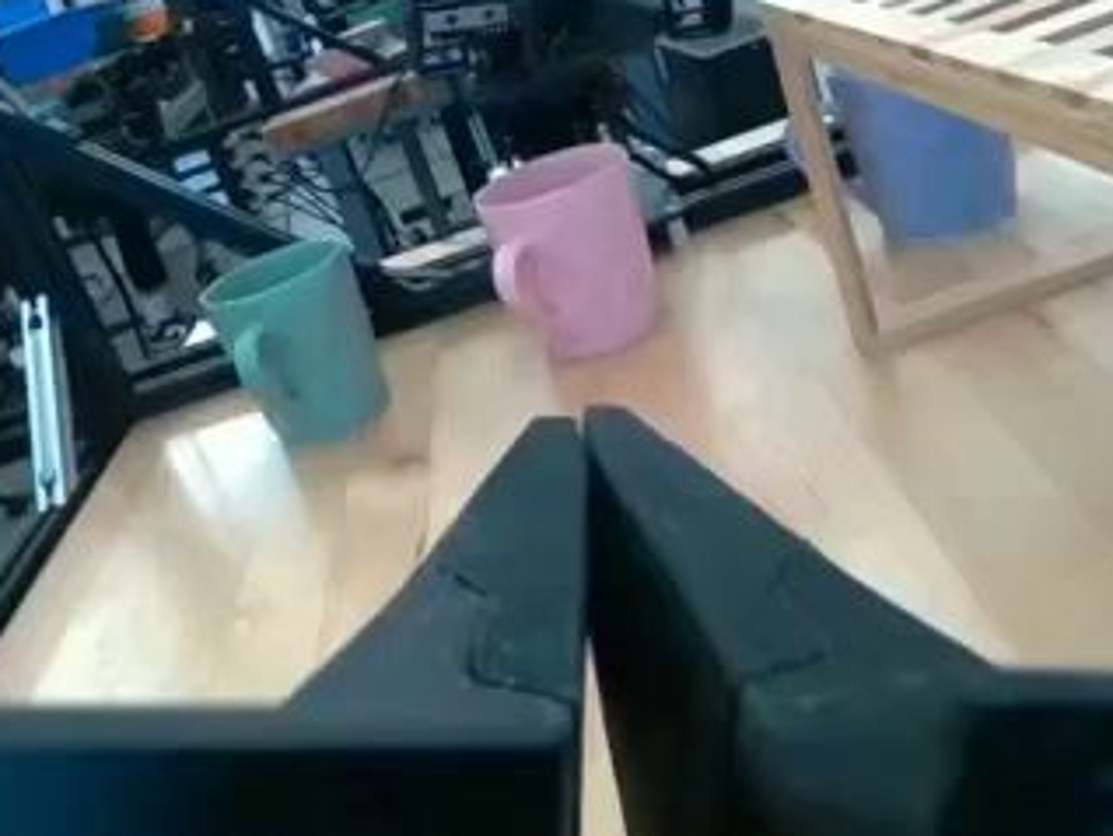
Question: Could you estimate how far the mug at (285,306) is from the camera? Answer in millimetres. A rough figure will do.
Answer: ~617 mm

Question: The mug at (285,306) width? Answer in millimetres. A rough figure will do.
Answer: ~80 mm

